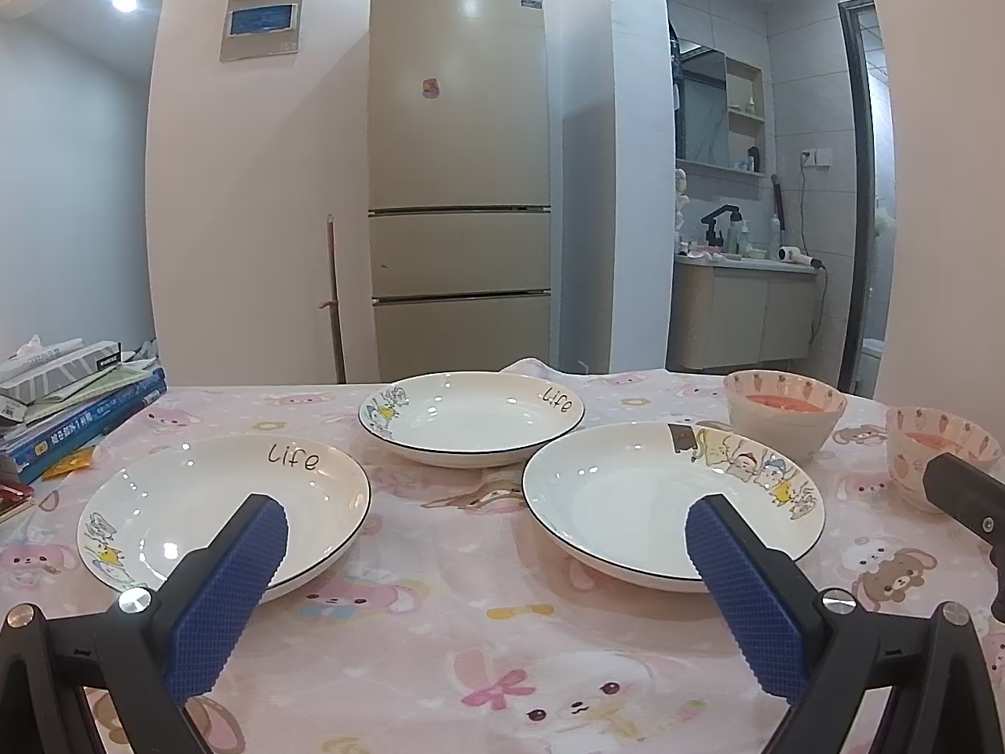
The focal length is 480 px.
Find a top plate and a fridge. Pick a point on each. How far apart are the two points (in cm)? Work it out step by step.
Top plate: at (468, 418), depth ~ 48.5 cm
Fridge: at (458, 81), depth ~ 119.9 cm
Difference in the image plane ~ 84.1 cm
Depth difference = 119.9 - 48.5 = 71.4 cm
Total distance = sqrt(difference in the image plane**2 + depth difference**2) = sqrt(84.1**2 + 71.4**2) = 110.3 cm
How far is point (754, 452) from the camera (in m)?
0.334
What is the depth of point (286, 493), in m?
0.331
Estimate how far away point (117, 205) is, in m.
2.684
